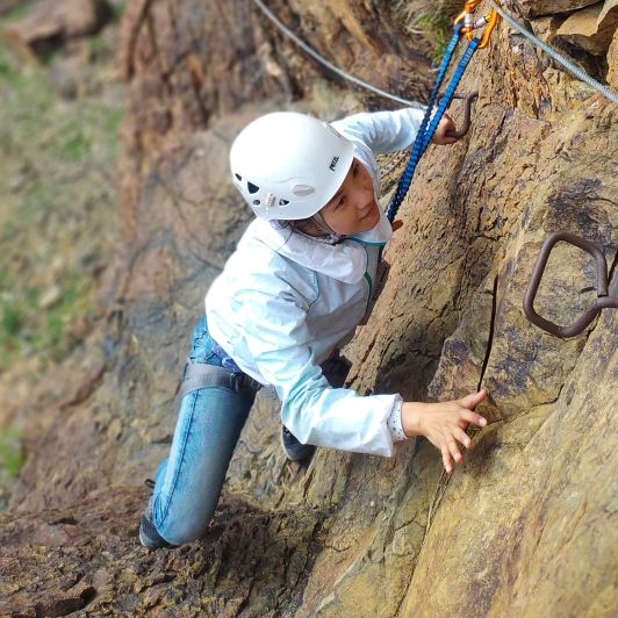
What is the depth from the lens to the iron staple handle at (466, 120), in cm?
415.2
